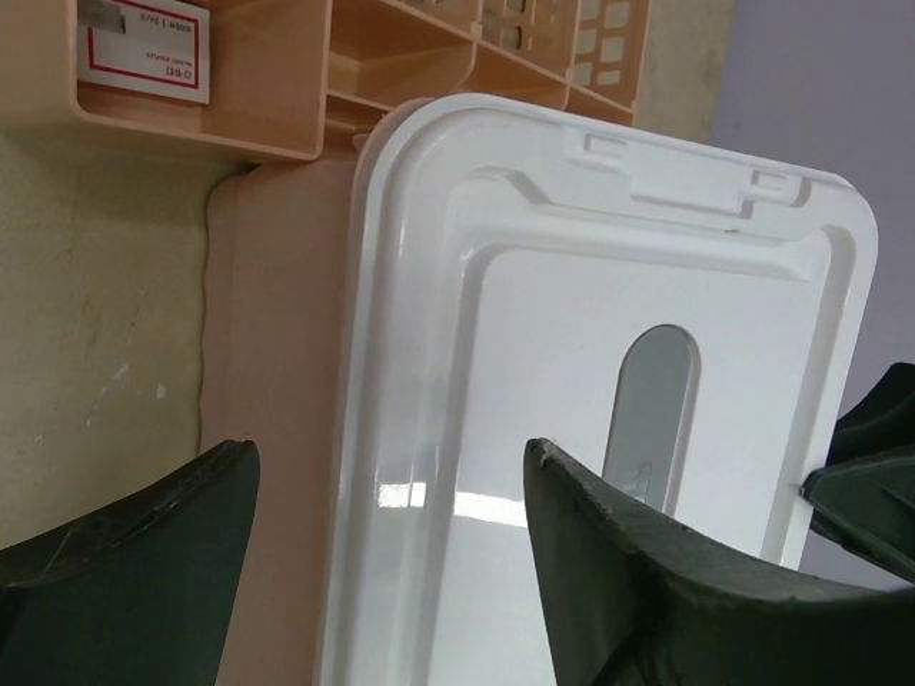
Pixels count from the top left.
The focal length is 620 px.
The forward offset of the white box at (145, 36) from the gripper's fingertips along the approach axis is 16.6 centimeters.
The Euclidean distance from the gripper fingertips to the peach divided organizer at (316, 60) is 14.4 centimeters.
Seen from the wrist camera, the white box at (145, 36) is offset from the fingertips by 9.9 centimeters to the left.
